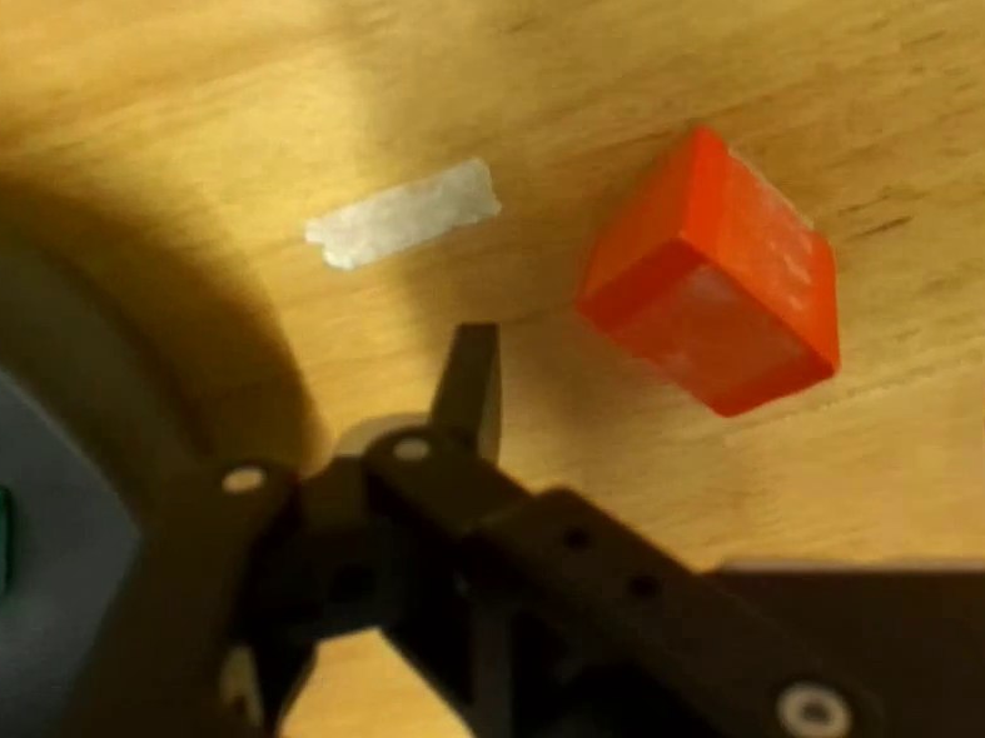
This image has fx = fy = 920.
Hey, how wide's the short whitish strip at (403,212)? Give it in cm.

1.3 centimetres

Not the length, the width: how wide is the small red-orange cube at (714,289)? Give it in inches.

2.0 inches

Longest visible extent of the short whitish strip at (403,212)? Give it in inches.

1.6 inches

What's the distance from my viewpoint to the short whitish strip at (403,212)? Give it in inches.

7.6 inches

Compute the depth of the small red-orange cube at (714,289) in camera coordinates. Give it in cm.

15.0 centimetres

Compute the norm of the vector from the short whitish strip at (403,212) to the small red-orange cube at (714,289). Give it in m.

0.075 metres

